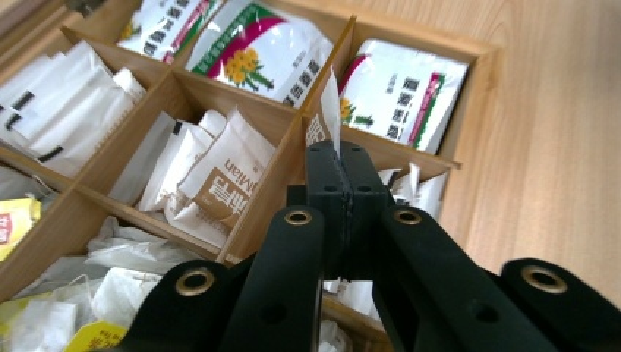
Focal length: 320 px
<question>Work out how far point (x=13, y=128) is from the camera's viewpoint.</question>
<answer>14.2 cm</answer>
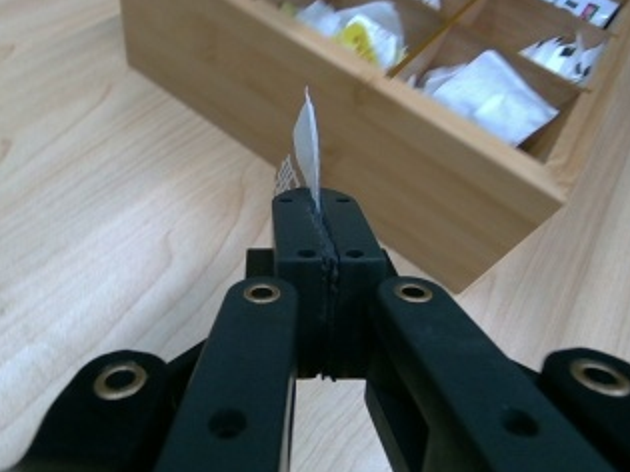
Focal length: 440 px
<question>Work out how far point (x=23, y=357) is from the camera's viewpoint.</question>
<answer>15.3 cm</answer>
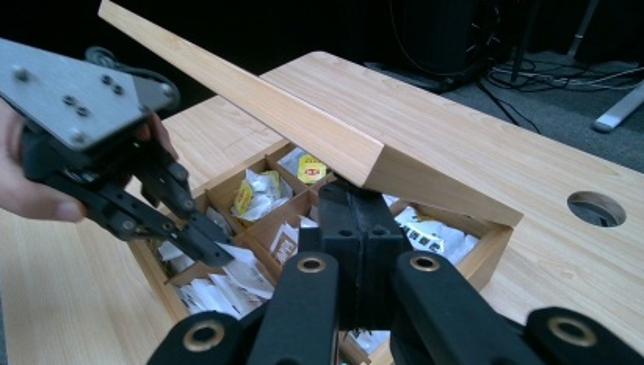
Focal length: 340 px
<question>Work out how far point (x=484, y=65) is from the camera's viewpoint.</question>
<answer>187.2 cm</answer>
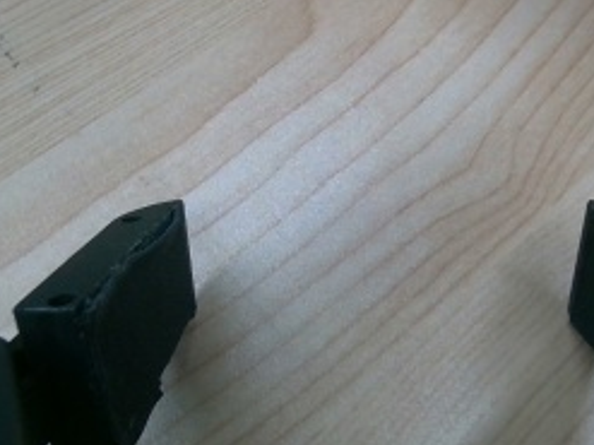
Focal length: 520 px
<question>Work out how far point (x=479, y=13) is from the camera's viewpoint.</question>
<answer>13.4 cm</answer>
